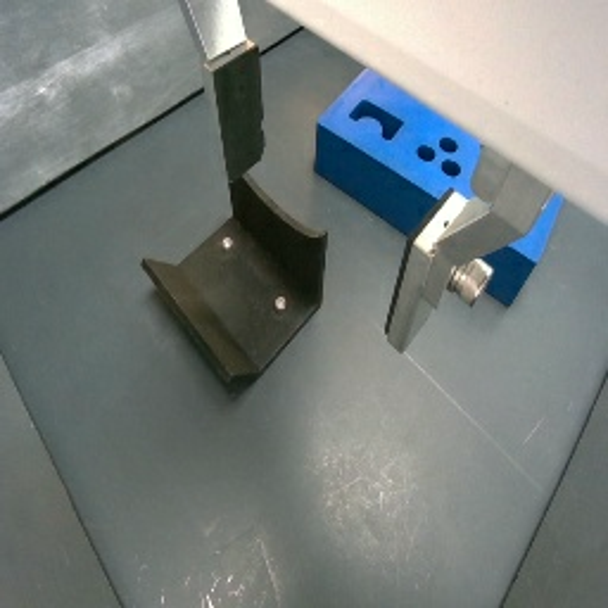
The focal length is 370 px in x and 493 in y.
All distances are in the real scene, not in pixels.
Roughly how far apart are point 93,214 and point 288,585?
1.095 ft

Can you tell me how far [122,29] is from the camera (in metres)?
0.436

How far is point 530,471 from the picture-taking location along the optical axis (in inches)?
11.06

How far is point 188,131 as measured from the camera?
1.488 feet

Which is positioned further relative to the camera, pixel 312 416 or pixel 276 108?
pixel 276 108

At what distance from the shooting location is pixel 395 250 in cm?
37.4

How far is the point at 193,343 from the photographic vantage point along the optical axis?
1.072 ft

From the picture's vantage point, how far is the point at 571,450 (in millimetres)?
288

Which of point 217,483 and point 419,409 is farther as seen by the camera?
point 419,409

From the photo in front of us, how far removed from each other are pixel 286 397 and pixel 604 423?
24.5 centimetres

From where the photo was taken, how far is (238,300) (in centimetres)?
33.9

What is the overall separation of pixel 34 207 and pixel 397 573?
0.440 metres

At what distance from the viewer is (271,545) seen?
0.846ft

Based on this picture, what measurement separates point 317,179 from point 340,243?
0.246 feet

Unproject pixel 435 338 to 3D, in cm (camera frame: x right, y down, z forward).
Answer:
(12.4, 2.3, 33.0)

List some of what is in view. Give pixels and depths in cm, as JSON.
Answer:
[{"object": "dark fixture", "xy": [238, 290], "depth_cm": 34.3}]

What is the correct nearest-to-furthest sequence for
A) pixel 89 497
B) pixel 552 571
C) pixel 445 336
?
1. pixel 552 571
2. pixel 89 497
3. pixel 445 336

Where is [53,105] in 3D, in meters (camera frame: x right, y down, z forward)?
(-0.269, -0.164, 0.405)
